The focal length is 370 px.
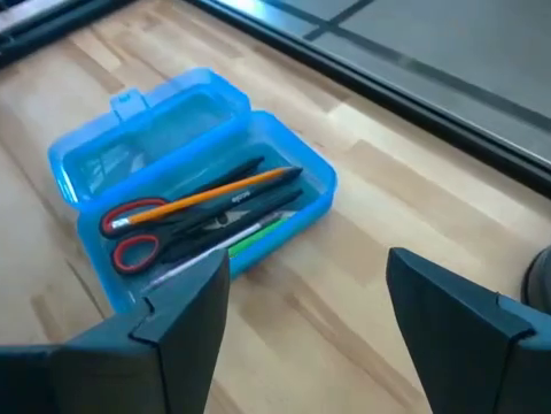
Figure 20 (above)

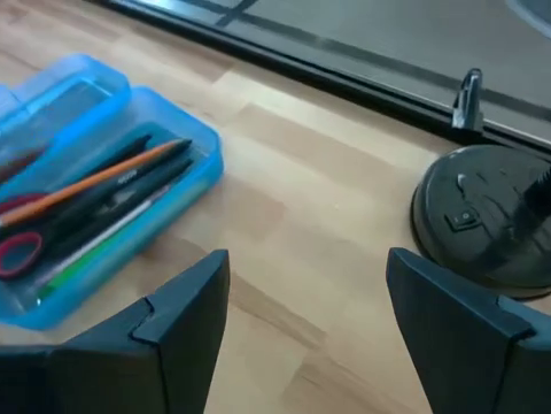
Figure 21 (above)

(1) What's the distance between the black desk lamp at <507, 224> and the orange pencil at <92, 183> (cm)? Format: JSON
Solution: {"estimate_cm": 34.0}
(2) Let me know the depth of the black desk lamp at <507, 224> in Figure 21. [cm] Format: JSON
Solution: {"estimate_cm": 26.6}
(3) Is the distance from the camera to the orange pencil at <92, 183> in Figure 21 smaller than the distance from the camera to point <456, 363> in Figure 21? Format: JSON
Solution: {"estimate": false}
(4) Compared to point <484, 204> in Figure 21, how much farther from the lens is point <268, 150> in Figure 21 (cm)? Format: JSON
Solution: {"estimate_cm": 8.8}
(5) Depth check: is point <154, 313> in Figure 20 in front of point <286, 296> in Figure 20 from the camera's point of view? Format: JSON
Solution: {"estimate": true}
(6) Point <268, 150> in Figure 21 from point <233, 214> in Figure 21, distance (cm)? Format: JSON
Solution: {"estimate_cm": 7.7}
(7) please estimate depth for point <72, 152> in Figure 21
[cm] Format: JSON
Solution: {"estimate_cm": 37.2}
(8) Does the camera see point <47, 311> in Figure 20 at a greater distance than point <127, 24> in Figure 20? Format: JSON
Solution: {"estimate": false}
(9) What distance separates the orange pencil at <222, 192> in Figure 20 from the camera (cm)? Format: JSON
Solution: {"estimate_cm": 36.0}
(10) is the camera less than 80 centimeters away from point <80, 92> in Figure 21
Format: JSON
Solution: {"estimate": true}
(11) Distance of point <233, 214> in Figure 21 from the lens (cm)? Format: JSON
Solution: {"estimate_cm": 32.8}
